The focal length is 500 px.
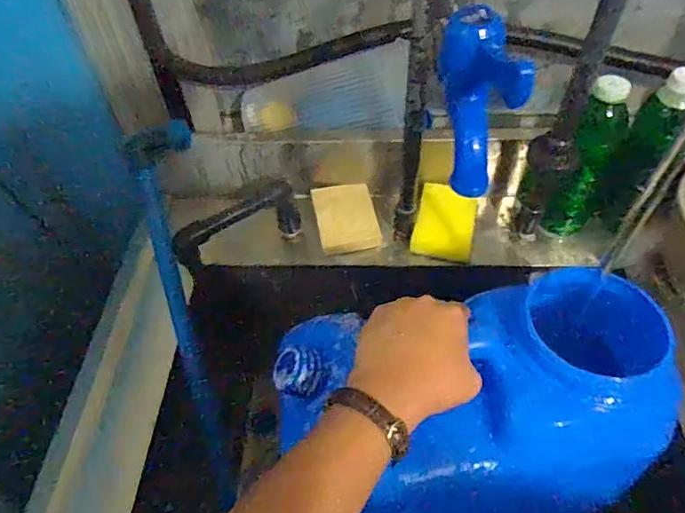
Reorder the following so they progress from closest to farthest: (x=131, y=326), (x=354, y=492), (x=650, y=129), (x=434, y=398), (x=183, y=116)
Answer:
(x=354, y=492), (x=434, y=398), (x=650, y=129), (x=131, y=326), (x=183, y=116)

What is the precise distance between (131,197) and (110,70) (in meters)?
0.160

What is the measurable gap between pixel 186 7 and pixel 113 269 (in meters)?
0.336

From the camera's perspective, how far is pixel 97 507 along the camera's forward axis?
1.825ft

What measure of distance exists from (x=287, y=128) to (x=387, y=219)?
0.177 meters

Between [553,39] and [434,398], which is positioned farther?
[553,39]

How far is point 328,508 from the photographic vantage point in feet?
1.001

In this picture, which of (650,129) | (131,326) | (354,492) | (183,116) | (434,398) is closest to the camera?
(354,492)

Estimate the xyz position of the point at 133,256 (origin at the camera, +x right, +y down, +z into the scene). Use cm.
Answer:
(-26.2, -0.1, 63.4)

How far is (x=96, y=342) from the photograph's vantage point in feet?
1.919

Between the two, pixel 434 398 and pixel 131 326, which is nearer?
pixel 434 398

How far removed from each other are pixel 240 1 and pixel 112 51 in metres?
0.173

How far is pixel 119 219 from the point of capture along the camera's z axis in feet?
2.027

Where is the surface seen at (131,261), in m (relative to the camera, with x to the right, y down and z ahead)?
(-0.263, 0.005, 0.632)

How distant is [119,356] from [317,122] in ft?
1.223

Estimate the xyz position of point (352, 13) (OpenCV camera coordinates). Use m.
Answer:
(0.012, -0.315, 0.631)

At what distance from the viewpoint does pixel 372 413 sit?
0.321 meters

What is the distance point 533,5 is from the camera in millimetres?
589

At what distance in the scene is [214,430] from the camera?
0.582 meters

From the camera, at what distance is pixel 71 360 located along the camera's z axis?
56.4 cm

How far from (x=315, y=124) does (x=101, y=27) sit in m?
0.283

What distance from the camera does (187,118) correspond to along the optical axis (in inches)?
30.10
